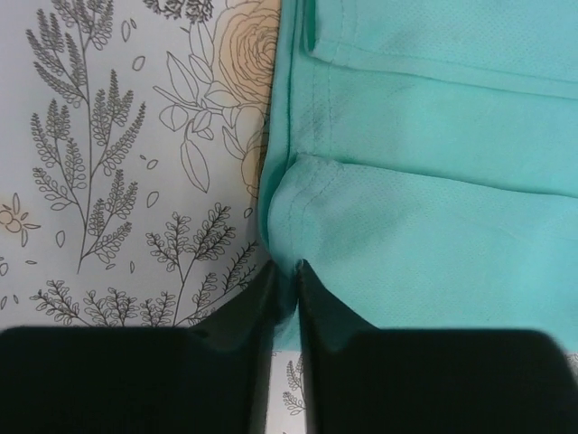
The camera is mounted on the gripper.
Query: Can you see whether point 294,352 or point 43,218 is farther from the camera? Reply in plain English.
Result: My answer is point 294,352.
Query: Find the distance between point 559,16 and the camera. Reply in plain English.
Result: Somewhere near 14cm.
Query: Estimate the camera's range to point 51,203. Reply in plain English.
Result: I'd say 13cm.
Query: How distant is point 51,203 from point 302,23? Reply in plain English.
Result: Somewhere around 11cm.
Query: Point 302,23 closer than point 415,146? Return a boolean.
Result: True
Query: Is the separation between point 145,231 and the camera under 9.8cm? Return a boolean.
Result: False
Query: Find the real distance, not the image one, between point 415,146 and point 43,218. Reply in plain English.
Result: Close to 15cm.
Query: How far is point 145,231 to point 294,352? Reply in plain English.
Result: About 9cm, straight-line.
